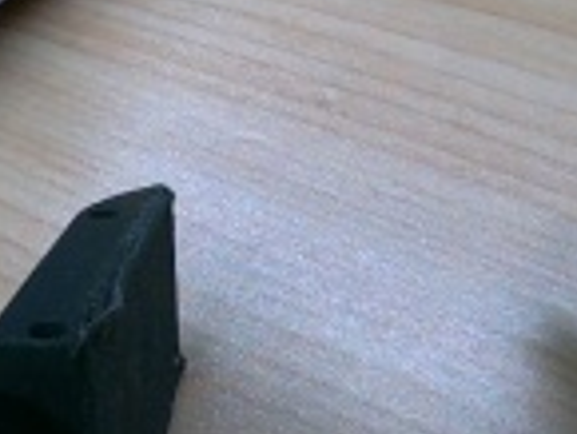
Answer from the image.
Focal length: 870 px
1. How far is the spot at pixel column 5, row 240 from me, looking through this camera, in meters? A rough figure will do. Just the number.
0.12
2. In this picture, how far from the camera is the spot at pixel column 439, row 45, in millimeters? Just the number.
133
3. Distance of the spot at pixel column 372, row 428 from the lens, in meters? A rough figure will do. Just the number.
0.10
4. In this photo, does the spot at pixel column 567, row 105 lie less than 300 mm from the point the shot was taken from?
yes
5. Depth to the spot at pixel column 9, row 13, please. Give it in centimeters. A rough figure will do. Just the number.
14
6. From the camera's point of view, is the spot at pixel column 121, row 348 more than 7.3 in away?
no
